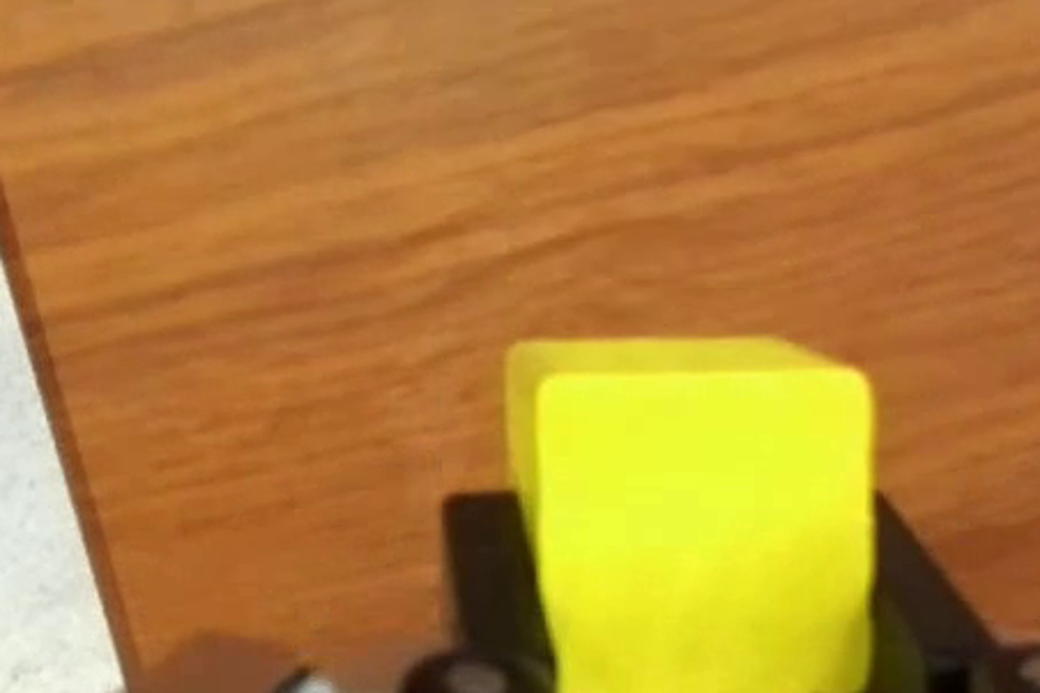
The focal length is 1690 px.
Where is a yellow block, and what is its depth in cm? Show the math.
Pixel: (686, 443)
Endpoints: (527, 522), (869, 518)
Span in pixels = √((869 − 527)² + (522 − 518)²) = 342 px
Physical span ≈ 3.1 cm
Distance from the camera = focal length × physical span ÷ span in pixels = 1690 × 3.1 ÷ 342 = 15.3 cm
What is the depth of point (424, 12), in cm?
24.1
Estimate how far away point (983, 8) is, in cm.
23.3
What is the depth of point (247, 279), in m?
0.251
